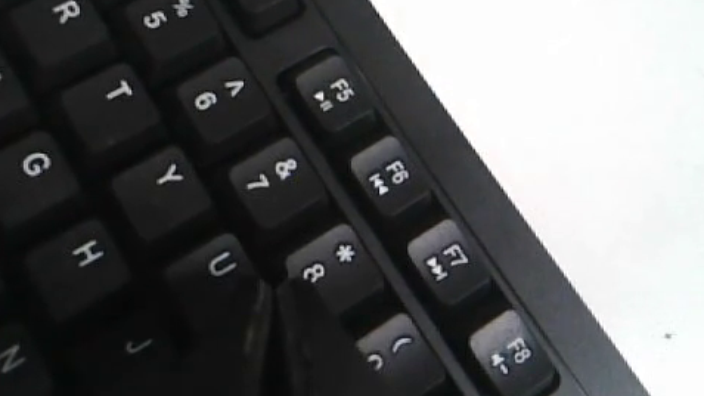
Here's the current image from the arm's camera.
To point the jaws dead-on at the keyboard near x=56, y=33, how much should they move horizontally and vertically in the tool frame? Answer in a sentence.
The in-plane displacement from the gripper axis to the keyboard near x=56, y=33 amounts to 1.6 in to the left and 1.9 in up.
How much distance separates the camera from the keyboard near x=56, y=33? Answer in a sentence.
The keyboard near x=56, y=33 has a depth from the camera of 5.4 in.
